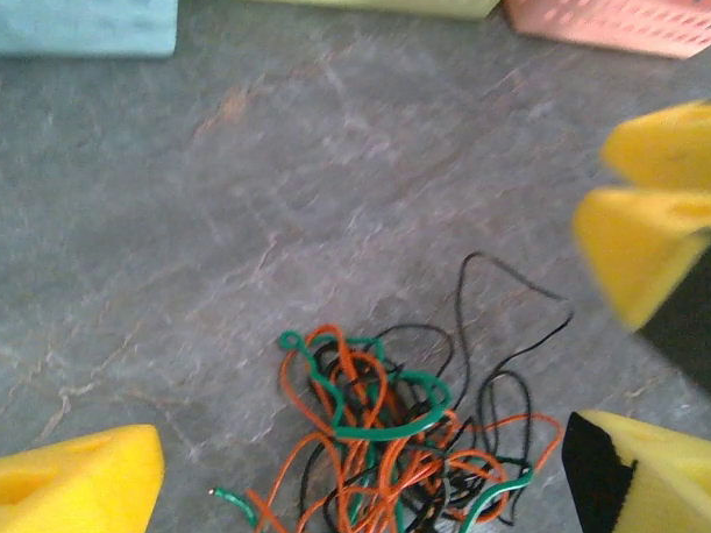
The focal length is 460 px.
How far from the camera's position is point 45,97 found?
20.3 centimetres

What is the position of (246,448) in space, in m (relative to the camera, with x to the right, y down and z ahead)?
(-0.046, 0.076, 0.191)

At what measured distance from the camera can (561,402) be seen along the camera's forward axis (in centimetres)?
25.1

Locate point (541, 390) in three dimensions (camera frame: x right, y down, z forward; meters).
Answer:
(0.102, 0.068, 0.249)

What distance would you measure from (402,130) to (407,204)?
0.152 feet

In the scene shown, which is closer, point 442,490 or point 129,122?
point 442,490

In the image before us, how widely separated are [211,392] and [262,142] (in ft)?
0.407

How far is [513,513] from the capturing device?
0.223 meters

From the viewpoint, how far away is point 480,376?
238 mm

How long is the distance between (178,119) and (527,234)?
0.205 m

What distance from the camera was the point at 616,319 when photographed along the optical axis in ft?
0.925

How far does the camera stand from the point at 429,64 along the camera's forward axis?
288 millimetres

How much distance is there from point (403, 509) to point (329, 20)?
26.3cm

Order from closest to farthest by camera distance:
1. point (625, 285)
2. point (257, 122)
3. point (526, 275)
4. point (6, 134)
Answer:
point (625, 285) < point (6, 134) < point (257, 122) < point (526, 275)

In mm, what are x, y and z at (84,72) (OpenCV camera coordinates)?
(-127, -91, 212)

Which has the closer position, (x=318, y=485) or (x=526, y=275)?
(x=318, y=485)

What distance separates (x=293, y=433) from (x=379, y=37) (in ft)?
0.762

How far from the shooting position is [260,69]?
0.245 m

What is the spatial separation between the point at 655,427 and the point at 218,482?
161mm

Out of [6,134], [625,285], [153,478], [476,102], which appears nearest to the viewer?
[153,478]

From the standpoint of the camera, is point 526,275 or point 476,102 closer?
point 526,275

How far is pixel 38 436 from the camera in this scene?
0.553 feet

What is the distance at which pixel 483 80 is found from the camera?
300 millimetres
